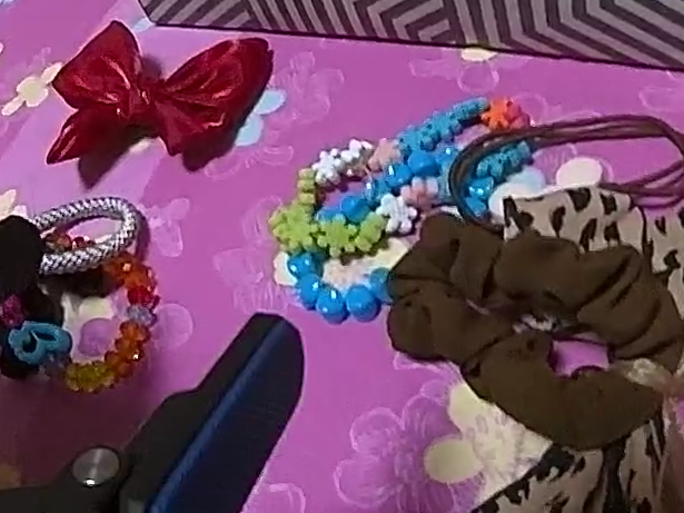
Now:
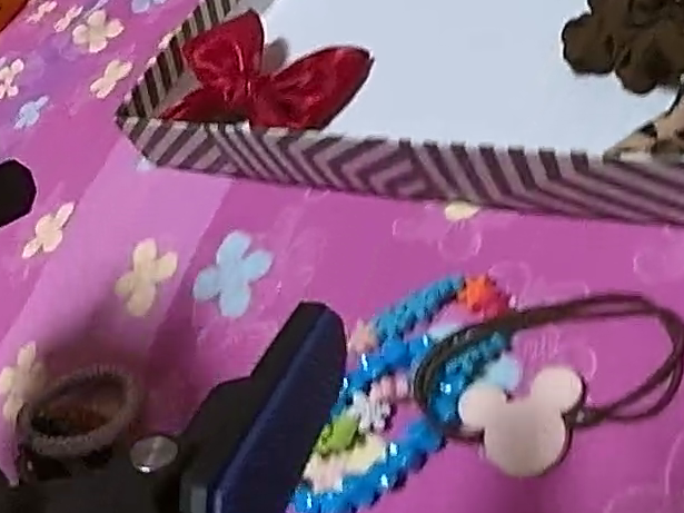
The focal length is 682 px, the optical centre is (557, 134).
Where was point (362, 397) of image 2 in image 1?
[390, 199]
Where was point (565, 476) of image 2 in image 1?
hidden
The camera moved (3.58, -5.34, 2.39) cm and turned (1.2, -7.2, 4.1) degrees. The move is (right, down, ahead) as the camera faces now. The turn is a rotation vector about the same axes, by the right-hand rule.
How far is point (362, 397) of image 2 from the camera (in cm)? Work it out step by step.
In image 1: (390, 199)
Lens distortion: too large to triangulate
Depth ≈ 19.4 cm
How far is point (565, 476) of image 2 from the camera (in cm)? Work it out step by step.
In image 1: hidden, so can't triangulate
Depth ≈ 17.3 cm
